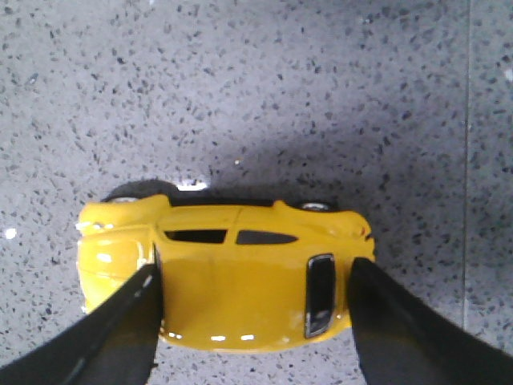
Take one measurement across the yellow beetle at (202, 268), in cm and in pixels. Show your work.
Physical span ~ 8.4 cm
Opposite edges: (79, 253), (345, 286)
Apparent span = sqrt((345 - 79)**2 + (286 - 253)**2) = 268 px
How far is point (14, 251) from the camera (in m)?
0.16
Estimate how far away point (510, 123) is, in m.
0.14
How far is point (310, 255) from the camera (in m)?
0.11
